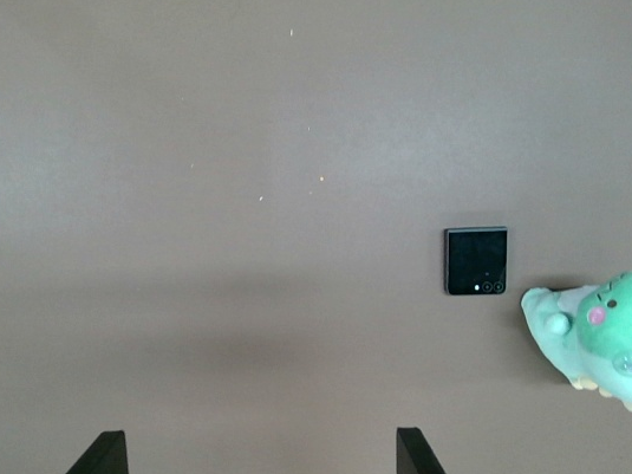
> How wide is the black phone located at (474, 251), for grasping purposes in inches? Digits only.
2.9
> quick check: the black phone located at (474, 251) or the plush toy located at (603, 333) closer to cam?
plush toy
